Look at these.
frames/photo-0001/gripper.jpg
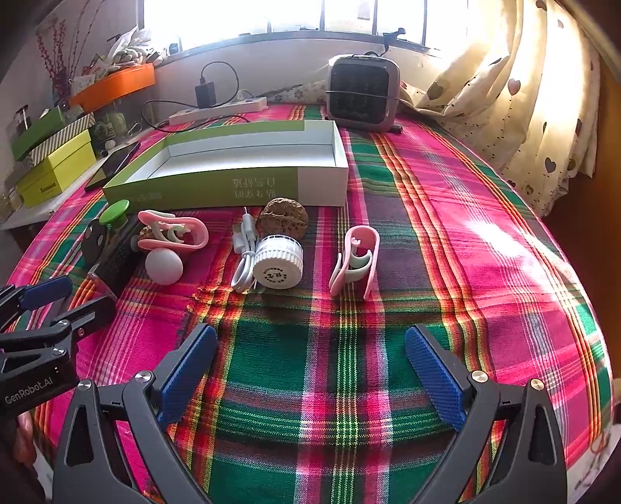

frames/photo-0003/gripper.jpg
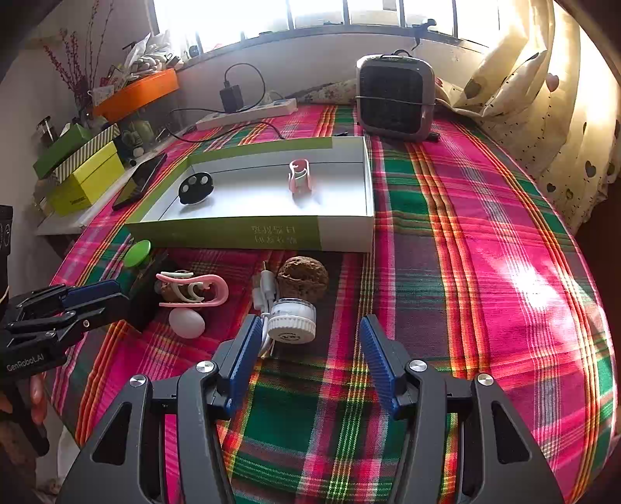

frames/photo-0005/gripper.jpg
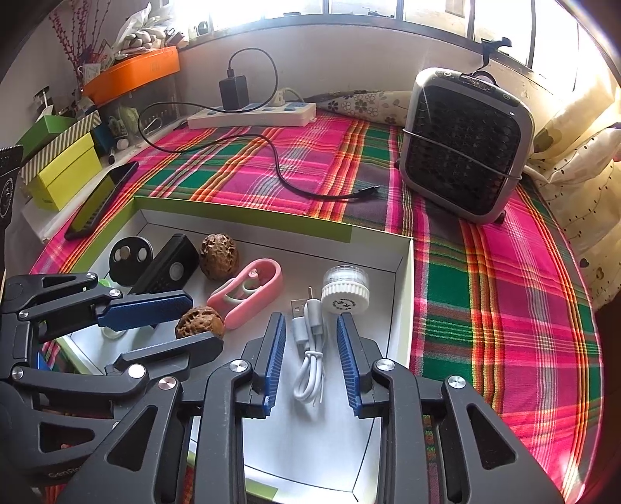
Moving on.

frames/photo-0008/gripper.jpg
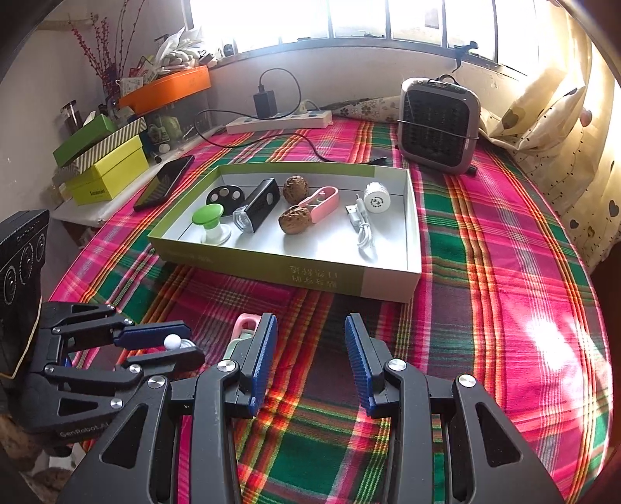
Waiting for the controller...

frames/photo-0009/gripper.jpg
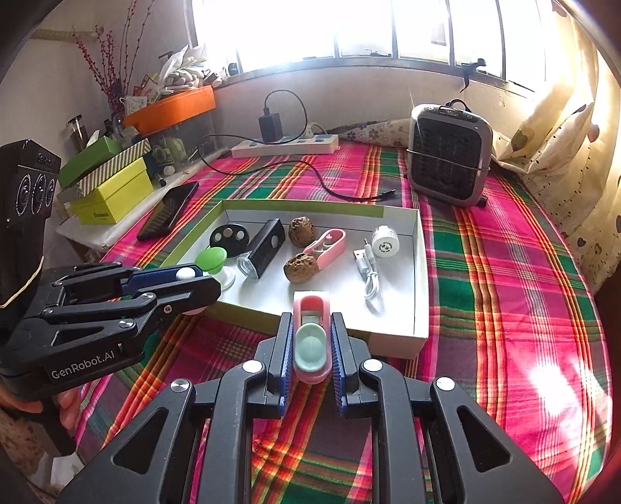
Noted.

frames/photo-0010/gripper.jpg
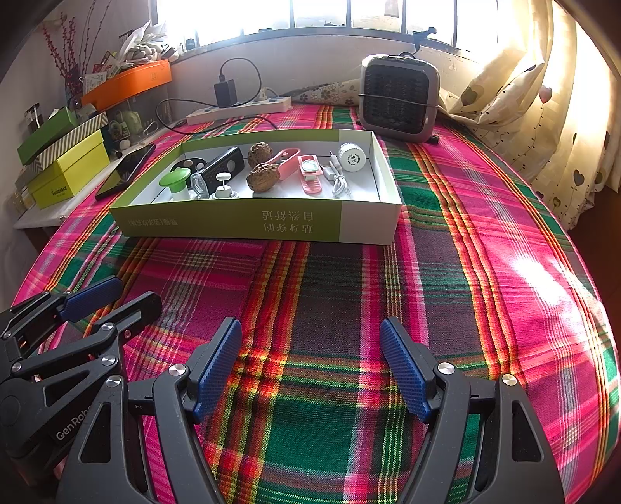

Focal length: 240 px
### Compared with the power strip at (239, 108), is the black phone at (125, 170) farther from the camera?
no

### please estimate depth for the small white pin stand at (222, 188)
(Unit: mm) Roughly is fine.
183 millimetres

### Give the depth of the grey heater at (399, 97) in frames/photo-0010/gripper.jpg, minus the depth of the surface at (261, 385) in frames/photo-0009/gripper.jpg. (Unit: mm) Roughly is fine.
185 millimetres

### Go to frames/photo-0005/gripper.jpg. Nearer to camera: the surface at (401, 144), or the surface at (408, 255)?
the surface at (408, 255)

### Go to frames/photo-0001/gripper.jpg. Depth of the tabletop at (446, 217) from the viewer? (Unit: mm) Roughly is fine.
185 millimetres

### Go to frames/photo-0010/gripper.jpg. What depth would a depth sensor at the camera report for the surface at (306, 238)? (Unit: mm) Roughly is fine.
163 millimetres

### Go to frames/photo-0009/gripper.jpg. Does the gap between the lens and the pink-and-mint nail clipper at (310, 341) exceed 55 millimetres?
yes

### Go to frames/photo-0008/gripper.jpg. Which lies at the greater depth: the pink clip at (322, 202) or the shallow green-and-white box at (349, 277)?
the pink clip

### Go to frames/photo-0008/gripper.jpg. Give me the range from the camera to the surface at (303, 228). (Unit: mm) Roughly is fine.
215 millimetres

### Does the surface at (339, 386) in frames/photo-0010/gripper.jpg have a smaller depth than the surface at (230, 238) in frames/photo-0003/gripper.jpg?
yes

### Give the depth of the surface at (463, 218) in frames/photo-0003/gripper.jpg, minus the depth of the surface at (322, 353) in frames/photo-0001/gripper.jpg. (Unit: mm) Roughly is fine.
81 millimetres

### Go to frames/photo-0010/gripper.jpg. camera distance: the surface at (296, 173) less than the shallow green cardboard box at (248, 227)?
no

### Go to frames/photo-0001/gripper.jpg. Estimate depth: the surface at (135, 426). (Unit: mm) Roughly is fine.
38 millimetres

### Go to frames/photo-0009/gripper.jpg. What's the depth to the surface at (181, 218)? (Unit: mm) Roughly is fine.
351 millimetres

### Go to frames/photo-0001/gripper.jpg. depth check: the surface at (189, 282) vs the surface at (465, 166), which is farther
the surface at (465, 166)

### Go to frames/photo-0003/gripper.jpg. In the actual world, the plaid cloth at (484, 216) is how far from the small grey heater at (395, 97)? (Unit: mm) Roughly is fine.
204 millimetres

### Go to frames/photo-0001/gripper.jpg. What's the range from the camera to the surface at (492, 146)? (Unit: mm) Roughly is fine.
499 millimetres

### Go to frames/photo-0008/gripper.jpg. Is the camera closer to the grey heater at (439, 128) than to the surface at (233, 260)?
no

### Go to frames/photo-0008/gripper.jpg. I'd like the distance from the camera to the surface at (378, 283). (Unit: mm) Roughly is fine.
154 millimetres

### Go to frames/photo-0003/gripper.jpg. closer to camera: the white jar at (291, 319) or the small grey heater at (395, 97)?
the white jar

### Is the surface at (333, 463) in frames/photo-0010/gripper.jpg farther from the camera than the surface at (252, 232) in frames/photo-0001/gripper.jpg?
no

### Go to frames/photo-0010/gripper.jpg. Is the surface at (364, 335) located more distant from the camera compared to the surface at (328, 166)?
no

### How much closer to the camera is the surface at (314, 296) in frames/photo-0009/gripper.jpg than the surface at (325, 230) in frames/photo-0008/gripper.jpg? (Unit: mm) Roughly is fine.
108 millimetres

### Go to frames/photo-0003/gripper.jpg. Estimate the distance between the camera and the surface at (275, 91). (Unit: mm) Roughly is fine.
499 millimetres

